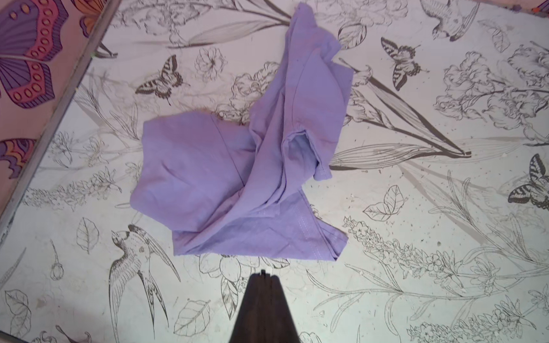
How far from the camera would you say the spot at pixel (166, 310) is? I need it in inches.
It's 11.9 in away.
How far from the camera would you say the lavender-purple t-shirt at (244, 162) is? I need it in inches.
It's 11.9 in away.
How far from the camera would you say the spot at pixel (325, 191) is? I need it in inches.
It's 13.3 in away.
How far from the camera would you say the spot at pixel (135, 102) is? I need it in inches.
It's 13.8 in away.
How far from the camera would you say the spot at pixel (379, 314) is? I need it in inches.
It's 12.2 in away.
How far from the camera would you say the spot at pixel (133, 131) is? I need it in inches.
It's 13.5 in away.
